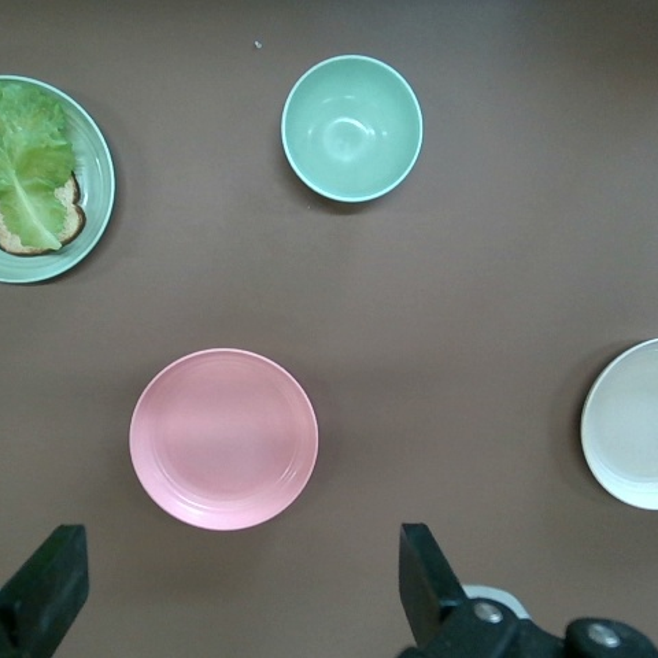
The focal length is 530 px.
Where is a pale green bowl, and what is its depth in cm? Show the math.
Position in the image: (352, 126)
Edge pixels: (281, 129), (422, 129)
Size in the image = 422 - 281 = 141 px
Actual size ~ 13.6 cm
Depth = focal length * actual size / size in the image = 530 * 13.6 / 141 = 51.1 cm
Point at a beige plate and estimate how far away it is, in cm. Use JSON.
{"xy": [651, 424], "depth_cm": 59.8}
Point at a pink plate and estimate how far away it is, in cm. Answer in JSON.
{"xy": [222, 436], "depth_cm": 58.4}
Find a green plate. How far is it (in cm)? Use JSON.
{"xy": [99, 165], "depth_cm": 53.8}
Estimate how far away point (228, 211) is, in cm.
56.0
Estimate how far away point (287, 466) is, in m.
0.586
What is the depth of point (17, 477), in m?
0.582
